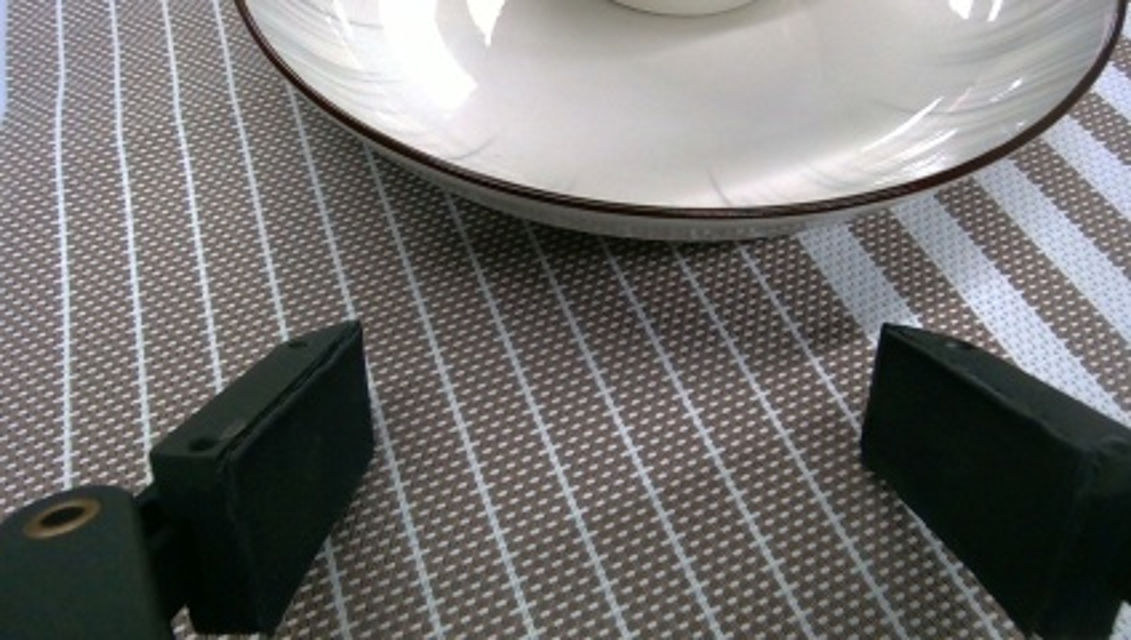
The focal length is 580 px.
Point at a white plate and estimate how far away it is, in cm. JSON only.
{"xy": [668, 121], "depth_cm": 12.5}
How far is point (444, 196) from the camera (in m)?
0.123
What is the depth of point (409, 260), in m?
0.115
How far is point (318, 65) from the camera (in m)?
0.111
